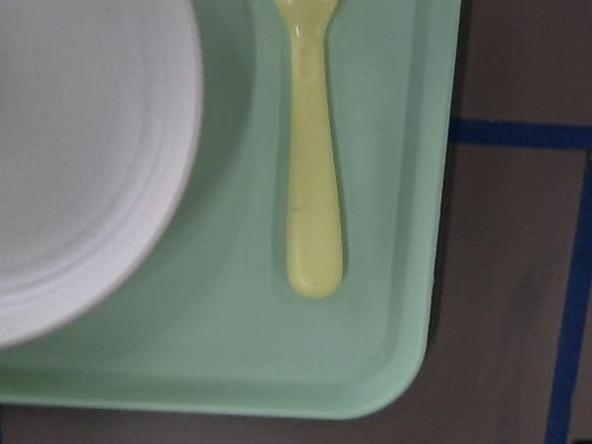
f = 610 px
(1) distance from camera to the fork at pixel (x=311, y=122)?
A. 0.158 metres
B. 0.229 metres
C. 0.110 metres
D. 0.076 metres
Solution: B
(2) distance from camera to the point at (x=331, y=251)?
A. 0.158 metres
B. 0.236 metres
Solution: B
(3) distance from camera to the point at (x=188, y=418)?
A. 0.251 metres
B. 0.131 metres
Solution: A
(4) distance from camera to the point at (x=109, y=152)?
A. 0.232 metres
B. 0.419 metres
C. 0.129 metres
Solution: A
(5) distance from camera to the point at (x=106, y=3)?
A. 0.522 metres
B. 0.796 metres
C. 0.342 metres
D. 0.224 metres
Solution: D
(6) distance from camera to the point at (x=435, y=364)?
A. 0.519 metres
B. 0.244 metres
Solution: B
